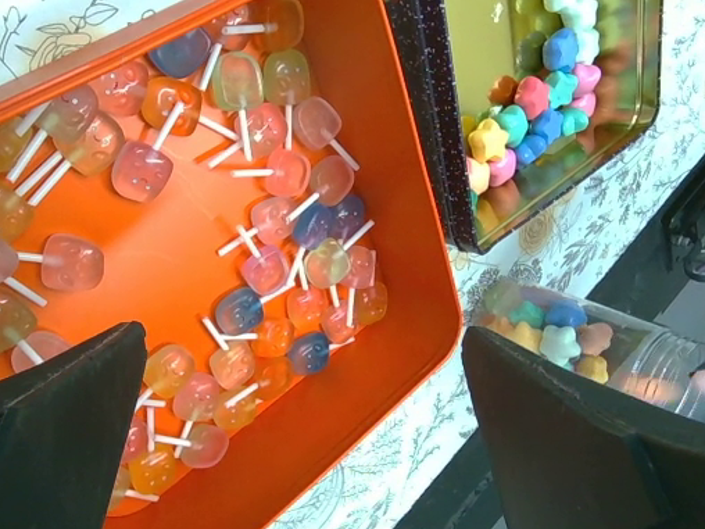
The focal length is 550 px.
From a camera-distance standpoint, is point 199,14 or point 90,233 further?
point 90,233

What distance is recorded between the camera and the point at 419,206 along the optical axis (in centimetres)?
23.6

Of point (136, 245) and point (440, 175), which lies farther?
point (440, 175)

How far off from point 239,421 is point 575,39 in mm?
285

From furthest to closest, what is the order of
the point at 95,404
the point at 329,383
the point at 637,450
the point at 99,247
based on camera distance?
the point at 329,383 → the point at 99,247 → the point at 95,404 → the point at 637,450

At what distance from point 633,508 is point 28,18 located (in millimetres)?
206

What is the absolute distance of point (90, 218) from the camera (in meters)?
0.196

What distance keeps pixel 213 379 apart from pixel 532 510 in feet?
0.561

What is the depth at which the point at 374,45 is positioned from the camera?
19.9 centimetres

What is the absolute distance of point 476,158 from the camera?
30.9cm

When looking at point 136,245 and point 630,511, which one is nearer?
point 630,511

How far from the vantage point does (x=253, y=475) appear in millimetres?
243

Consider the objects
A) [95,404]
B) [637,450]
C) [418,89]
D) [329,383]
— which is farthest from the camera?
[329,383]

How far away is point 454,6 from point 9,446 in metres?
0.277

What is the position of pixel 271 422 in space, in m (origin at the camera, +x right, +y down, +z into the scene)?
(-0.040, 0.078, 0.266)

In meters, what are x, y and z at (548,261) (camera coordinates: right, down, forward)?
(0.144, -0.002, 0.414)

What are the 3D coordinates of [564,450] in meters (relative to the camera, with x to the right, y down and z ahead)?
(0.036, 0.032, 0.096)

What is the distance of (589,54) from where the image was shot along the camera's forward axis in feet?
1.102

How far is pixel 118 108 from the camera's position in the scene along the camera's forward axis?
18.8cm

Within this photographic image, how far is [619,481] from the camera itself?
3.11 inches

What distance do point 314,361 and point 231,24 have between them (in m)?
0.162

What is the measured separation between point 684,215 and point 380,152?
422mm

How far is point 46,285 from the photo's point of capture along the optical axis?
0.618 feet
